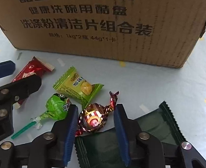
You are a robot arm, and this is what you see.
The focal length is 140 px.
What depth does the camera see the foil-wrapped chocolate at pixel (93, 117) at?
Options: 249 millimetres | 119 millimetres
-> 119 millimetres
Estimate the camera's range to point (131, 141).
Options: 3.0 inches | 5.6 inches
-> 3.0 inches
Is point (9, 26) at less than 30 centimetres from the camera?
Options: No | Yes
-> Yes
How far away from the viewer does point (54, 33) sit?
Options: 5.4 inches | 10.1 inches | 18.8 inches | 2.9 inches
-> 5.4 inches
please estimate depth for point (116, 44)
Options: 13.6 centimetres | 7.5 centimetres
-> 13.6 centimetres
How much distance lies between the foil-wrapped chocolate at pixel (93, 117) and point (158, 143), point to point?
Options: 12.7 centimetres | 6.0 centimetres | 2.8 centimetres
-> 6.0 centimetres
